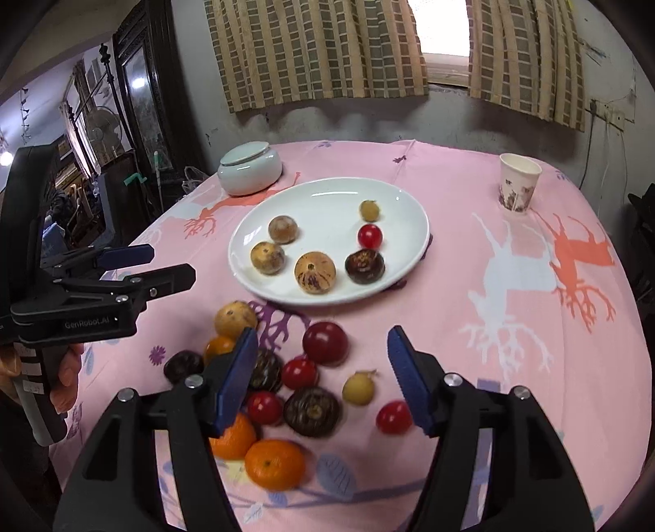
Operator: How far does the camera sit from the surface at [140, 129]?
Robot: Around 116 cm.
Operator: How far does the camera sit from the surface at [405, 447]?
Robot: Around 15 cm.
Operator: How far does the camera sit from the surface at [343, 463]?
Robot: Around 15 cm.
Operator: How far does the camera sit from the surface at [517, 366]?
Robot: Around 17 cm.
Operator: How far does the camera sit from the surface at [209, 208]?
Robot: Around 48 cm.
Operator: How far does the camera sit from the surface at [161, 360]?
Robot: Around 24 cm.
